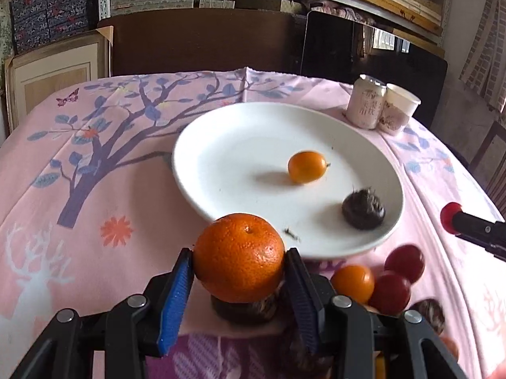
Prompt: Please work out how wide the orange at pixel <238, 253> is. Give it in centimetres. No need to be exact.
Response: 4

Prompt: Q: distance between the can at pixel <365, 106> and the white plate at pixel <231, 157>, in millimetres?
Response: 267

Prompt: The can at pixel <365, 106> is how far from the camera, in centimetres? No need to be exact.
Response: 37

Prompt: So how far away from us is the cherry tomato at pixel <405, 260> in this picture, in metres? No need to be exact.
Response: 0.17

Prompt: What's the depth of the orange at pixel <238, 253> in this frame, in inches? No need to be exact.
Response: 4

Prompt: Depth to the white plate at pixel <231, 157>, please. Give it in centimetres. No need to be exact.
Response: 28

